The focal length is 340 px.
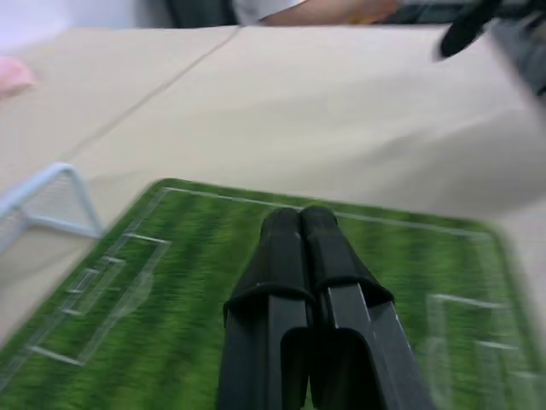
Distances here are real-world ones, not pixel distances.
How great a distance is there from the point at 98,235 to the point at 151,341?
0.11 m

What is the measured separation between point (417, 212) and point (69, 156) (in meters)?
0.34

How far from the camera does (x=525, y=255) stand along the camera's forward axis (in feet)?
0.59

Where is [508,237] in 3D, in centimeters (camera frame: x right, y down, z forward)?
(13.5, 1.8, 19.1)

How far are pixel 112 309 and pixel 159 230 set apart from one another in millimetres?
65

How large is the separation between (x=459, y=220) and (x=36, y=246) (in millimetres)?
284

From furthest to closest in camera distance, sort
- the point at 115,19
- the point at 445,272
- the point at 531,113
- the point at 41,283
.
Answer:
the point at 115,19 → the point at 531,113 → the point at 41,283 → the point at 445,272

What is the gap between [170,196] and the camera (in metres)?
0.27

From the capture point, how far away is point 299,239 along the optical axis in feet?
0.26

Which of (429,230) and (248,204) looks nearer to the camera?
(429,230)

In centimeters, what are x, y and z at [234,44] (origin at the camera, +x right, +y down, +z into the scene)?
(-6.8, -28.2, 58.4)

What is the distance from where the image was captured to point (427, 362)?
0.14 m

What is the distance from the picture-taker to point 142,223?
0.790 feet

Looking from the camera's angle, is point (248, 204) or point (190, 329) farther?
point (248, 204)

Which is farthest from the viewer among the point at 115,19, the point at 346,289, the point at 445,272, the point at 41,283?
the point at 115,19

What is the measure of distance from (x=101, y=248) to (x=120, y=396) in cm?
10.8

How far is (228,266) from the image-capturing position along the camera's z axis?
198 mm

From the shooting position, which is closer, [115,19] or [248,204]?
[248,204]

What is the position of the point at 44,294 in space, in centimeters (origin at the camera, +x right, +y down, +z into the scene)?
(-13.6, 5.3, 19.8)

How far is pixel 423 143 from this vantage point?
0.28 metres

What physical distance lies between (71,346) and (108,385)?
0.03m

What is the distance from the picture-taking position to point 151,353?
0.16m

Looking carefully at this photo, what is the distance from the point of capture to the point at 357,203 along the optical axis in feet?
0.76
